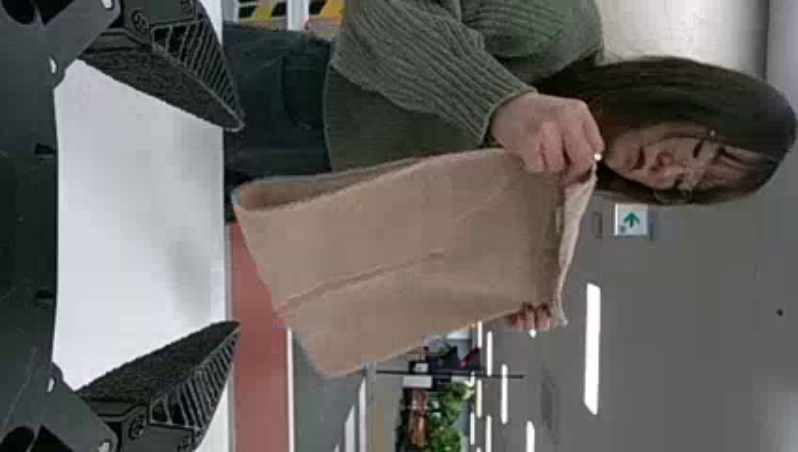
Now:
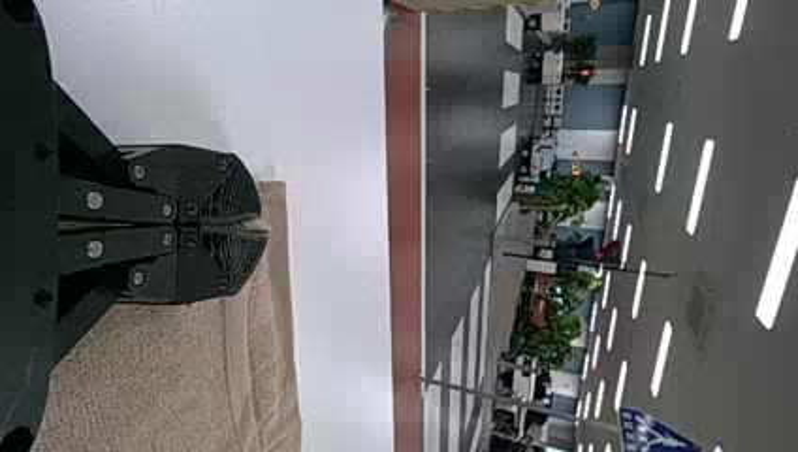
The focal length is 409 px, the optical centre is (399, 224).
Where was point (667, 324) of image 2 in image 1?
[529, 424]
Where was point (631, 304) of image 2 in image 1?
[500, 410]
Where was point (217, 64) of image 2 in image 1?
[112, 272]
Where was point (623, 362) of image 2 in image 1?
out of view
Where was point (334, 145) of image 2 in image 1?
[182, 304]
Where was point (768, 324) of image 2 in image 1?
[594, 410]
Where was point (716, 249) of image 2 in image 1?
[551, 348]
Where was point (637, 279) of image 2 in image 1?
[501, 384]
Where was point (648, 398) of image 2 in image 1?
out of view
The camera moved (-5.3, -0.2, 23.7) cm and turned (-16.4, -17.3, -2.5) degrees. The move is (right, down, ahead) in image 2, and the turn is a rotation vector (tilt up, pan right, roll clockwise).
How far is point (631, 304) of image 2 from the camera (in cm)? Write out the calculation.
Match in image 1: (500, 410)
Lens distortion: small
Corrected for the turn = (500, 410) rotated by (16.4, 17.3, 2.5) degrees = (624, 302)
Parallax in x = 624 - 631 = -7 px, too small to triangulate
Estimated depth ≈ 870.9 cm
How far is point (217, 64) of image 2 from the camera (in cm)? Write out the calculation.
Match in image 1: (112, 272)
Lens distortion: small
Corrected for the turn = (112, 272) rotated by (16.4, 17.3, 2.5) degrees = (267, 146)
Parallax in y = 146 - 64 = 82 px
Pixels from centre = 146 - 224 = -78 px
Depth = (focal length · move down - pixels from centre · move ahead) / parallax = (409 · (-0.2) - (-78) · 23.7) / 82 = (-81.8 - (-1848.6)) / 82 = 1766.8 / 82 = 21.5 cm
